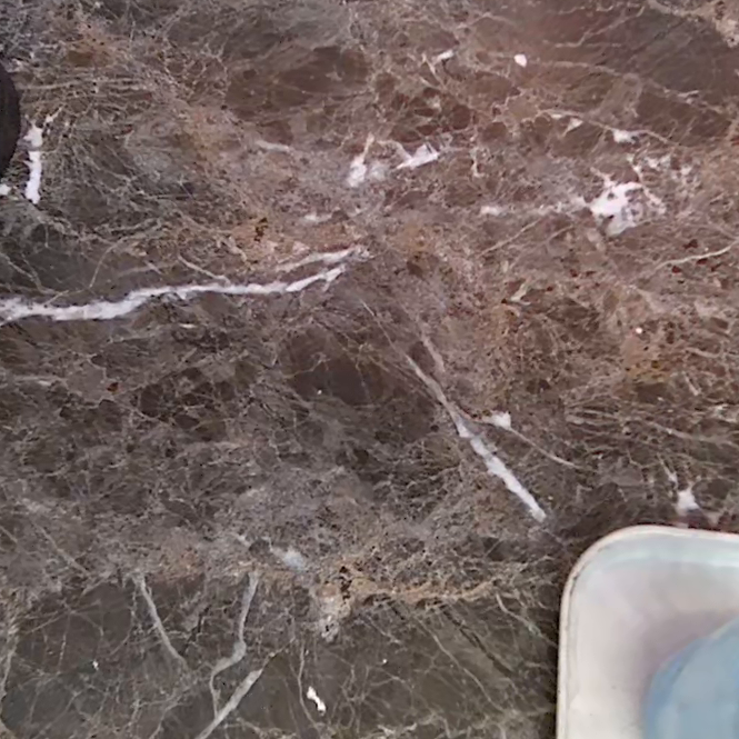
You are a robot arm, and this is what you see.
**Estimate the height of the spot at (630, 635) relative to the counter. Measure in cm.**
It's 0.0 cm up.

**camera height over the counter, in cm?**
It's 29.0 cm up.

